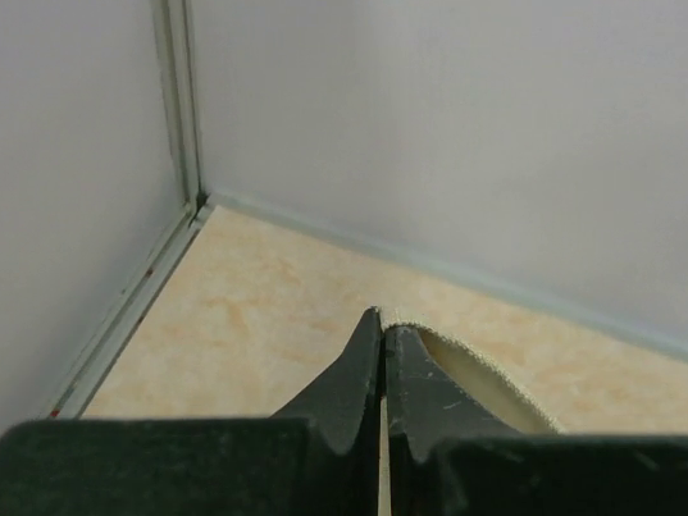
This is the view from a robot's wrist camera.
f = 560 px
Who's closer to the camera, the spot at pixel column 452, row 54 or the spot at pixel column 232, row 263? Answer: Should be the spot at pixel column 452, row 54.
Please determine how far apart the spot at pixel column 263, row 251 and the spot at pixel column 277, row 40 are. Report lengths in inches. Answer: approx 11.2 inches
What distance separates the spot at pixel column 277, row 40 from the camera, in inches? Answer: Close to 24.3 inches.
